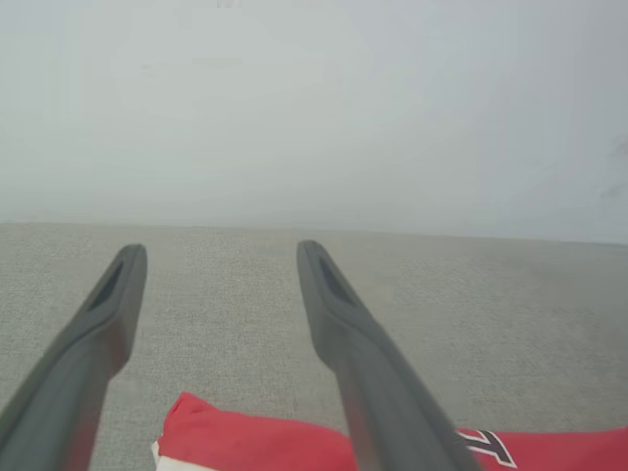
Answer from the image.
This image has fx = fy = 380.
How far is the spot at pixel (108, 438) from where the picture was taken (inches)? Answer in JSON.

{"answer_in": 8.3}

Distance of the spot at pixel (337, 117) from camera < 10 inches? Answer in JSON.

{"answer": false}

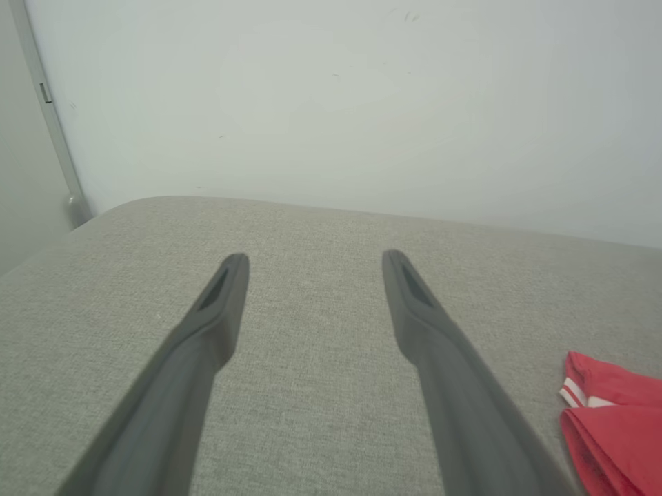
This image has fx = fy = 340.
How far is the spot at pixel (158, 302) from where the picture was taken (inches)? Answer in JSON.

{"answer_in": 11.3}

Distance of the spot at pixel (244, 34) from camera < 10 inches? Answer in JSON.

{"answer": false}

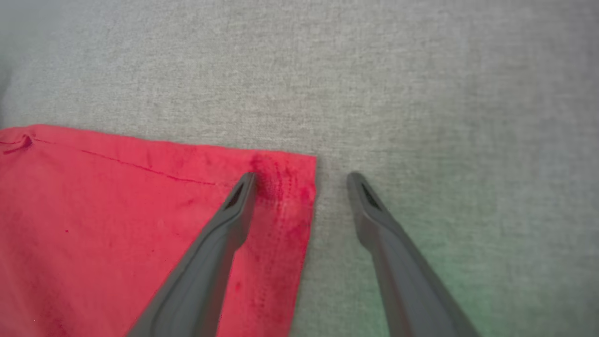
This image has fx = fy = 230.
How far is the spot at pixel (176, 46) from where the picture was taken (inches)? Answer in JSON.

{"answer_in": 5.3}

Distance of the spot at pixel (346, 294) from camera < 2 inches? Answer in JSON.

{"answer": false}

